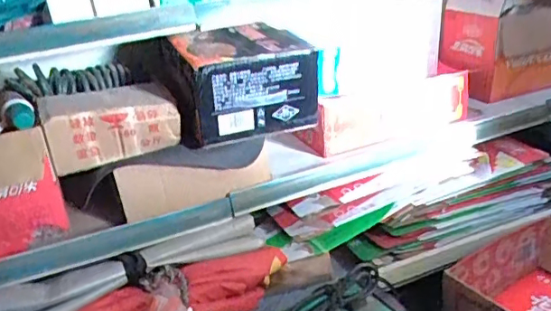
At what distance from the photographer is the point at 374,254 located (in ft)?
4.178

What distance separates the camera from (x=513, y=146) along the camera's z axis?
1.324 m

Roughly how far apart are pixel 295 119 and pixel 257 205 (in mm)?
221

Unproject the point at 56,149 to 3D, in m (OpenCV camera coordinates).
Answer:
(-0.389, -0.010, 0.932)

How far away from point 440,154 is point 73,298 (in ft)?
2.800

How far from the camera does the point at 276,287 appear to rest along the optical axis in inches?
47.27

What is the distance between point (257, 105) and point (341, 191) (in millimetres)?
338

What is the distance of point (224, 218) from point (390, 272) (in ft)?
1.416

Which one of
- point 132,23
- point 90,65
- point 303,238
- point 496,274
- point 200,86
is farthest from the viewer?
point 496,274

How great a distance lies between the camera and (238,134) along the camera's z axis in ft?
3.142

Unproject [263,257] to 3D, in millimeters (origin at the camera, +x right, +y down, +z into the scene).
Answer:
(-24, 200, 1034)

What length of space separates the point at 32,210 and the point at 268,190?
45.8 cm

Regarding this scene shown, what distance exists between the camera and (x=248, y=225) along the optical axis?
113.9 centimetres

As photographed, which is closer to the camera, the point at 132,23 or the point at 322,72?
the point at 132,23

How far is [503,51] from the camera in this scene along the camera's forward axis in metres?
1.308

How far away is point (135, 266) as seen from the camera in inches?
37.92

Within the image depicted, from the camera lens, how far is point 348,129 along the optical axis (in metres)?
1.145

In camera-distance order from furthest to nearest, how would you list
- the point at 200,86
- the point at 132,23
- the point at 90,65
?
the point at 90,65
the point at 200,86
the point at 132,23

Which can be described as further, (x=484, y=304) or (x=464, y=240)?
(x=464, y=240)

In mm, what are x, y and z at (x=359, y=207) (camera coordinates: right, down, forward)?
(194, 119, 1203)

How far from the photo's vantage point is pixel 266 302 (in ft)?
3.857

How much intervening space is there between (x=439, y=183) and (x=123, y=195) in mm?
718

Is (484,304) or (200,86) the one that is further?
(484,304)
